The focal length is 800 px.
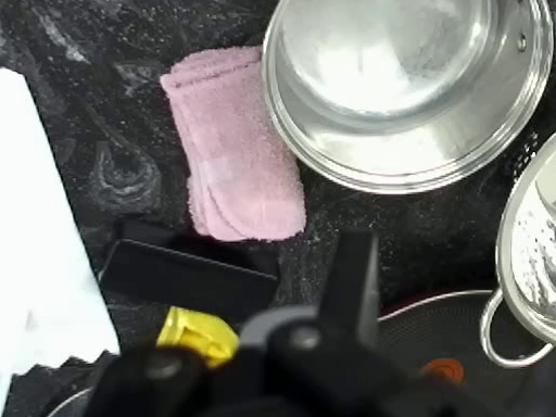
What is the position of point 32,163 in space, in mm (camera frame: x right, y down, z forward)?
(-163, -32, 588)

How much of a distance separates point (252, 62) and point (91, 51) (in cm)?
10.2

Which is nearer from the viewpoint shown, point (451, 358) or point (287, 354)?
point (287, 354)

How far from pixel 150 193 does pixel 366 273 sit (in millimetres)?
485

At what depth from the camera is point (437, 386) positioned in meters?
0.096

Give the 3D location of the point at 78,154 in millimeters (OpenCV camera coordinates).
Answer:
(-134, -38, 587)

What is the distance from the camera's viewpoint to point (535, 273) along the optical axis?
586 millimetres

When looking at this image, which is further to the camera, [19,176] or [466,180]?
[466,180]

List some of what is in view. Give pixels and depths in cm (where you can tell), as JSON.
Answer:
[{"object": "dark pan", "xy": [497, 387]}, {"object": "pink towel", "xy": [239, 146], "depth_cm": 56.6}]

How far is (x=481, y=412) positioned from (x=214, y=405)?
4.0 cm

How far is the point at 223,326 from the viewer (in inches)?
25.95

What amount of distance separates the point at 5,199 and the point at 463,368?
0.417 metres

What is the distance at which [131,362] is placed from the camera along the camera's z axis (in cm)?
11.4

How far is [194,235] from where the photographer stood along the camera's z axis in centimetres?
63.1

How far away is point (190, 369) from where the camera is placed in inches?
4.40

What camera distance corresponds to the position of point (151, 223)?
2.045ft

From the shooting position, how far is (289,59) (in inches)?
20.97

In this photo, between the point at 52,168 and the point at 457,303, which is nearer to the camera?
the point at 52,168
